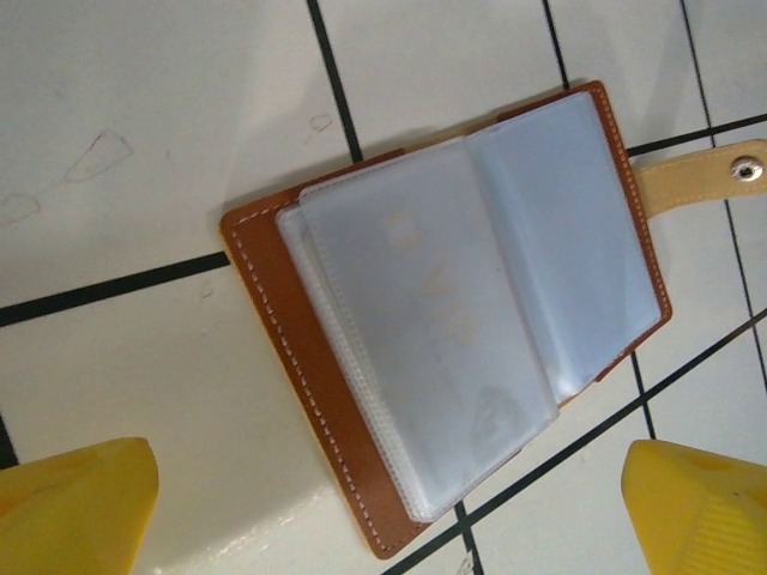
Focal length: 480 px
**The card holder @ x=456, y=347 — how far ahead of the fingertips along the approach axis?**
Approximately 2in.

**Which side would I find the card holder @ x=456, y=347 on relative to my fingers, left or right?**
Right.

